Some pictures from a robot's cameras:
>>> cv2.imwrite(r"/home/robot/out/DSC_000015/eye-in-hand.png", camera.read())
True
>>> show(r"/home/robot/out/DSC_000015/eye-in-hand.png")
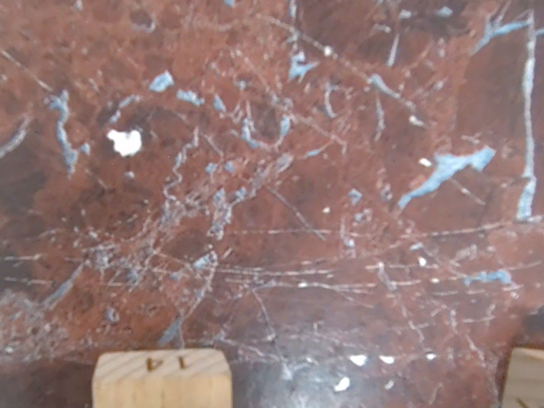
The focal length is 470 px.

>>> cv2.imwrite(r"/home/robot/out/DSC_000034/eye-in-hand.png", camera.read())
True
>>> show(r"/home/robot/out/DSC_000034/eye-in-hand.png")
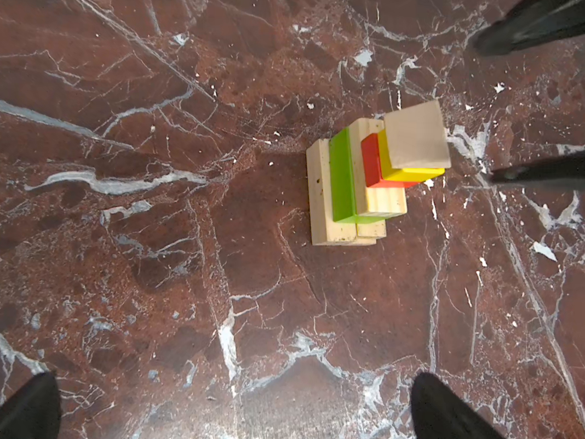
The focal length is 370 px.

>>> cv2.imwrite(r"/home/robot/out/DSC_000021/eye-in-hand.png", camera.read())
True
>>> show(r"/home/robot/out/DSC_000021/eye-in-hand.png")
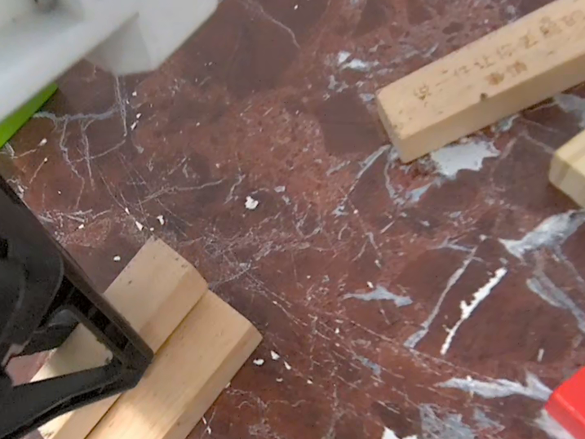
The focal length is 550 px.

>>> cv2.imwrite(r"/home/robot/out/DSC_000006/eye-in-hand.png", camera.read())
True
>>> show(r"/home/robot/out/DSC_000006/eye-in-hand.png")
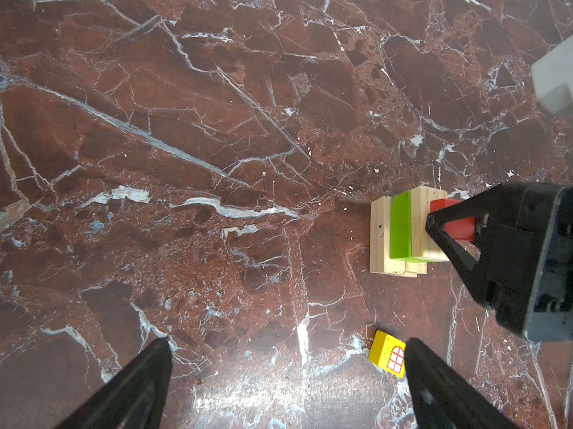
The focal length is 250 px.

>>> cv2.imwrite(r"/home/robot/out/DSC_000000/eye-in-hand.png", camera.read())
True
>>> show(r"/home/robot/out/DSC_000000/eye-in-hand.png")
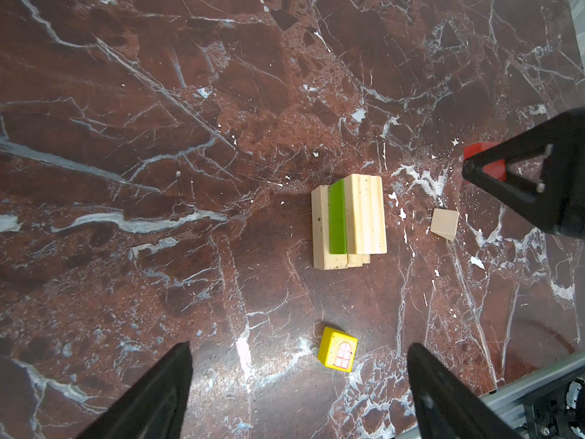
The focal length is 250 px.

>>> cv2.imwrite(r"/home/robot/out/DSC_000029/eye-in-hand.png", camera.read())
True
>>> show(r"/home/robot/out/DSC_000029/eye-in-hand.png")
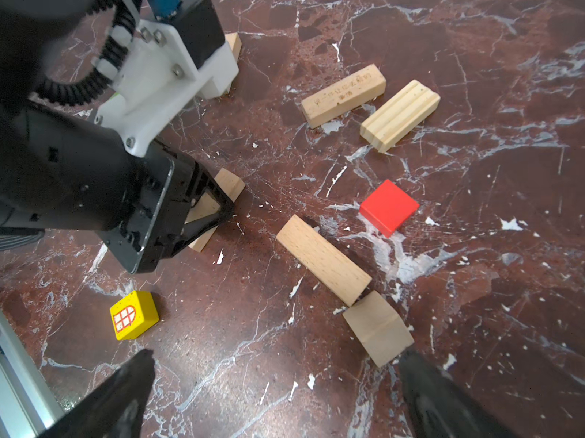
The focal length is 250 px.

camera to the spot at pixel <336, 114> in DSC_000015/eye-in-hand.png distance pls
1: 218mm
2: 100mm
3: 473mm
2
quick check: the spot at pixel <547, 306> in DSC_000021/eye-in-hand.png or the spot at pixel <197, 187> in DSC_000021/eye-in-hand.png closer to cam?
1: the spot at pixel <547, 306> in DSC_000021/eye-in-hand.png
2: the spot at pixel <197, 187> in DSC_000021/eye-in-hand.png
1
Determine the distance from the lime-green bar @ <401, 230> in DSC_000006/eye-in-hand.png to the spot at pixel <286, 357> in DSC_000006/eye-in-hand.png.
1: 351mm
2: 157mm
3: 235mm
2
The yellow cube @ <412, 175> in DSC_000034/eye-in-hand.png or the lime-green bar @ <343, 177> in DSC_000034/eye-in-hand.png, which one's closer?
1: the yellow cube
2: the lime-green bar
1
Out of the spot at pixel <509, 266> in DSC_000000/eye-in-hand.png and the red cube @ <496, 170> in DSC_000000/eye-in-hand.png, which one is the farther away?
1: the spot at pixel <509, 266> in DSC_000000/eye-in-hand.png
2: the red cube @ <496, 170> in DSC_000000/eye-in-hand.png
1
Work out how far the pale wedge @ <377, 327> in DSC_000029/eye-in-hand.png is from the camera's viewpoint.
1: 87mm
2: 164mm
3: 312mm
2
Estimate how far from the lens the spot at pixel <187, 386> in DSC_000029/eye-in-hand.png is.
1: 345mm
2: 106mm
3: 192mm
3
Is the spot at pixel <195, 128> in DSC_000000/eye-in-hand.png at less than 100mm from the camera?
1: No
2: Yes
1
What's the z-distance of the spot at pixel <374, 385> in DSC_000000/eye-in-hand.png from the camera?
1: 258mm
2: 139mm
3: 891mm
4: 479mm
1
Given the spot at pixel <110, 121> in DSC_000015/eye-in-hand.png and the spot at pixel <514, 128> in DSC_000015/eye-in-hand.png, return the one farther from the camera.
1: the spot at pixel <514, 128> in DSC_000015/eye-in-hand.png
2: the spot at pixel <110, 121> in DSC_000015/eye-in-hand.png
1
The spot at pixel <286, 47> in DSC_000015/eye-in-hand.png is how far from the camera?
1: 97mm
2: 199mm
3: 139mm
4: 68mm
1
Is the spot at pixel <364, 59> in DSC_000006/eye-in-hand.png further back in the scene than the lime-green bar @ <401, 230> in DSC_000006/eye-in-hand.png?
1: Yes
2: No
1
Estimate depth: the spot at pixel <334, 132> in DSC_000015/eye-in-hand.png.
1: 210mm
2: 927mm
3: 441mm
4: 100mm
4
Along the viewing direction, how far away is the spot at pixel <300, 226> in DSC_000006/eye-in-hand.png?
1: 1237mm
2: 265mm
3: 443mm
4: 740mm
2
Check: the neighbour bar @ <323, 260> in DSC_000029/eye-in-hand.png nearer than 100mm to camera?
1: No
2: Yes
1
